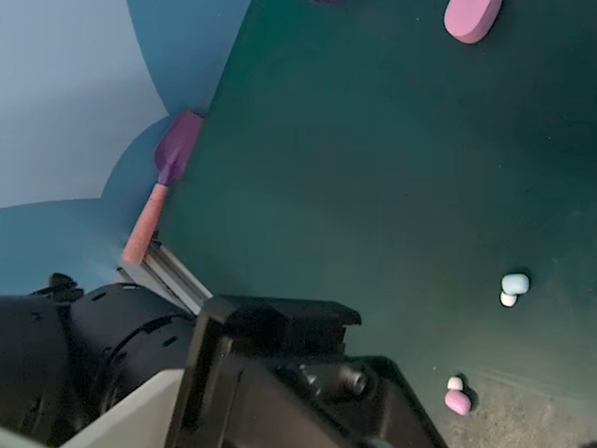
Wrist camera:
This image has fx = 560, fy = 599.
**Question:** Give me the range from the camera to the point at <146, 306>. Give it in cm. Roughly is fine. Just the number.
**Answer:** 26

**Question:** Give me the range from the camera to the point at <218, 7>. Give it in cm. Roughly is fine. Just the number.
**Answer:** 74

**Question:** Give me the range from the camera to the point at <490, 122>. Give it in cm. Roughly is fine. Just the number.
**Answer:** 47

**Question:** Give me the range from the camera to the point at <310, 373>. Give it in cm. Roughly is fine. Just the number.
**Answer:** 17

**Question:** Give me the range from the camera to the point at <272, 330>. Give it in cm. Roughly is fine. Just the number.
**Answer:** 19

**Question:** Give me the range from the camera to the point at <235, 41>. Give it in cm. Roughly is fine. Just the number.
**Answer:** 76

